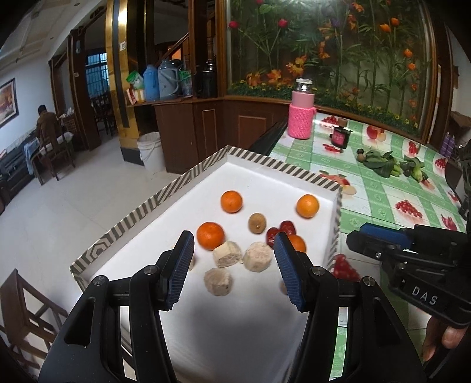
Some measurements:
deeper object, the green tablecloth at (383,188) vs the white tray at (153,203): the green tablecloth
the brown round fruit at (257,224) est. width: 2cm
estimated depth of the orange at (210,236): 19cm
